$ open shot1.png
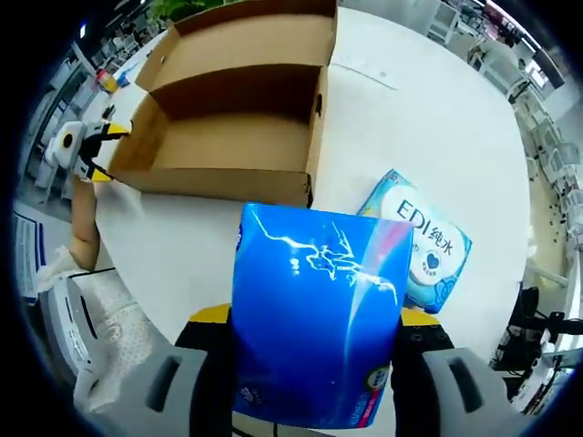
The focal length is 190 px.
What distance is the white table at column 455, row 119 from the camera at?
0.263 m
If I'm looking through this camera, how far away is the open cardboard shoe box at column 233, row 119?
0.254 m
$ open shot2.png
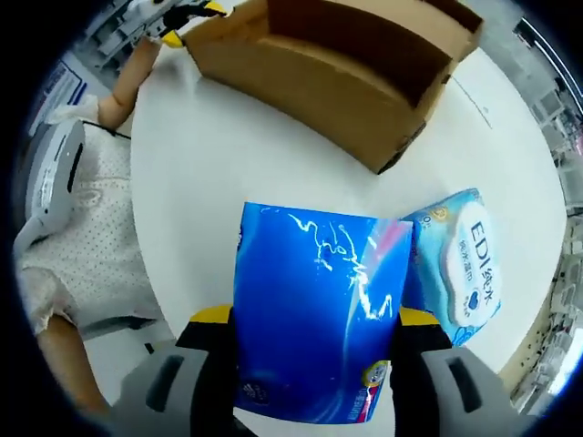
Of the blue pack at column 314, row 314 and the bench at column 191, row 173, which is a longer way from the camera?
The bench
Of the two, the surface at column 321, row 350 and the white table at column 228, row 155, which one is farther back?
The white table at column 228, row 155
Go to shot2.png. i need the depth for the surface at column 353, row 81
0.092 m
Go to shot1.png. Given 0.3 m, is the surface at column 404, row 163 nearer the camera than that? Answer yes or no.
Yes
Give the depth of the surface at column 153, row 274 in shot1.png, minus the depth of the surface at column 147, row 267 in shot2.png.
0.047 m
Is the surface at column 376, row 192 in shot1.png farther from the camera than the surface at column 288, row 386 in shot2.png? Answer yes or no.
Yes
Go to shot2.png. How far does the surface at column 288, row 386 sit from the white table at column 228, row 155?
0.197 m
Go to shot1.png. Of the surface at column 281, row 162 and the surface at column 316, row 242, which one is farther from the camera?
The surface at column 281, row 162
